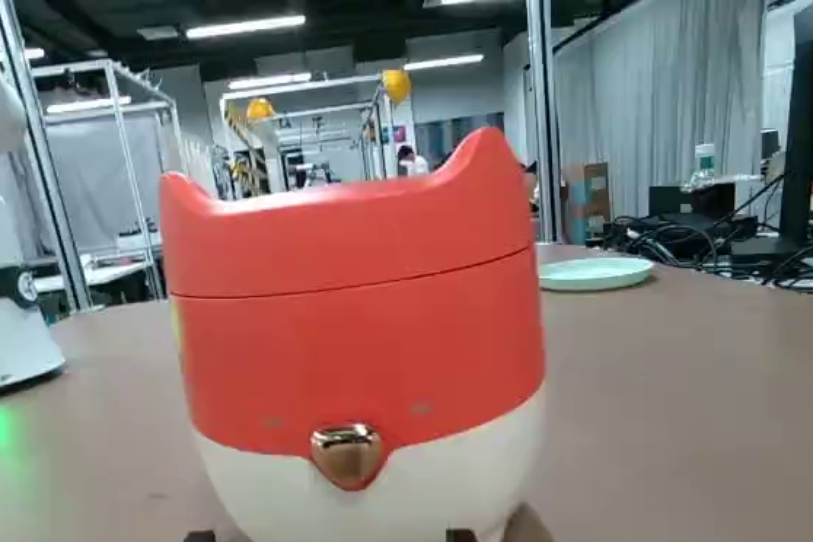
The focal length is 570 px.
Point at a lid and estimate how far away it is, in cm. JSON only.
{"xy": [340, 236], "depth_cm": 19.3}
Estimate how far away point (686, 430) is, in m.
0.38
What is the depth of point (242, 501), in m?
0.24
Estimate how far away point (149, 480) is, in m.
0.41
